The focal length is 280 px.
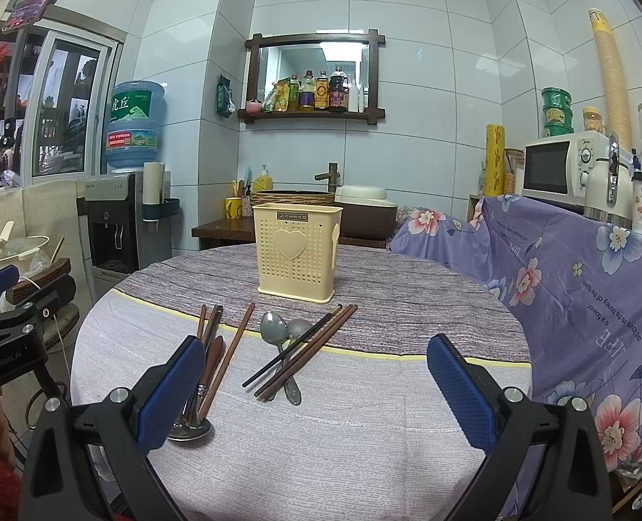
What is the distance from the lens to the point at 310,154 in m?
1.369

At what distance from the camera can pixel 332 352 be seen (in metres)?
0.326

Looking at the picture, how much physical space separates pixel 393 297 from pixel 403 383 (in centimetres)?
23.3

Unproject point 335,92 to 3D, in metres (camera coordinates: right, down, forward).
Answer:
(0.073, -0.814, 1.154)

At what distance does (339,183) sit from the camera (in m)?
1.392

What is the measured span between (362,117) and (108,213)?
124.9 cm

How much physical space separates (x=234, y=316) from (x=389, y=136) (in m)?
1.245

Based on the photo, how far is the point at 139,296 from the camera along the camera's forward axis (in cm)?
42.7

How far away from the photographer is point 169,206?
991 mm

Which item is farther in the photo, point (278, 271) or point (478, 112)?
point (478, 112)

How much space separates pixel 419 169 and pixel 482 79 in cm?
70.7

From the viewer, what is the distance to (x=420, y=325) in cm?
38.6

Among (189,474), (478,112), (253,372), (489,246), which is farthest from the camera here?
(478,112)

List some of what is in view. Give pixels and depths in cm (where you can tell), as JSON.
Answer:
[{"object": "microwave", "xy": [558, 168]}, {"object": "cream perforated utensil holder", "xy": [296, 252], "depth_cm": 44.4}, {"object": "metal spoon", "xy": [188, 430], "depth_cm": 17.7}, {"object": "floral purple cloth", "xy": [583, 292]}, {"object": "table", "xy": [315, 461], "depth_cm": 17.4}]

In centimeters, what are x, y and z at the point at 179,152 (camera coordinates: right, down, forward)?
(-62.9, -48.5, 104.8)

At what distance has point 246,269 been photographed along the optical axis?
1.973 feet

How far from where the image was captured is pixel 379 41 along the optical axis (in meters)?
1.099

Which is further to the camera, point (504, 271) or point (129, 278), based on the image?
point (504, 271)
